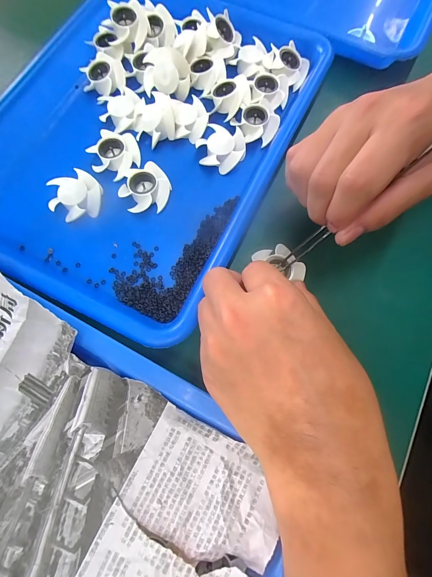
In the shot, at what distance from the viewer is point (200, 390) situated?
0.18 metres

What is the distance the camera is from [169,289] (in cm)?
23.3

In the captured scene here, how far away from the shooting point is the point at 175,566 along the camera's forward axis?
159 mm

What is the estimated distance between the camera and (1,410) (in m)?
0.19

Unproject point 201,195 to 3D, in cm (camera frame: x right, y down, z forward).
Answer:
(-1.3, -8.4, 25.7)

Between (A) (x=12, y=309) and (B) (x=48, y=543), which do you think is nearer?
(B) (x=48, y=543)

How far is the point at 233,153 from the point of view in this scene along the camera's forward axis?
253 mm

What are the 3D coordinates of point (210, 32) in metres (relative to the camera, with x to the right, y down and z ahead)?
(-0.005, -0.245, 0.272)

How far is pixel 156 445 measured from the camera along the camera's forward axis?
0.603 ft

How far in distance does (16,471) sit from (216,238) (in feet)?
0.70

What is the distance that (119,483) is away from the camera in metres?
0.18

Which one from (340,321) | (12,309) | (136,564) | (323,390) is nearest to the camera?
(323,390)

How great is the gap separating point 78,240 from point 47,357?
104 mm

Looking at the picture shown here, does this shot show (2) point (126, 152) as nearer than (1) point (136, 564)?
No

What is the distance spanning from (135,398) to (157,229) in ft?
0.45

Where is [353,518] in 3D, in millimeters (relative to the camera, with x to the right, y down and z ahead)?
(56, 93, 115)

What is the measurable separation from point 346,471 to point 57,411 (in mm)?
174

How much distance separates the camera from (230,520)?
168mm

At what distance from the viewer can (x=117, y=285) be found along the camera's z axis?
0.23 meters

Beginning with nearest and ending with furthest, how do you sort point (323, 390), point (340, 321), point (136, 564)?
point (323, 390), point (136, 564), point (340, 321)

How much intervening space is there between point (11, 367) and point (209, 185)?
0.21 meters

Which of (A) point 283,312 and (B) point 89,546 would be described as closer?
(A) point 283,312

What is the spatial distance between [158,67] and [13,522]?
13.97 inches
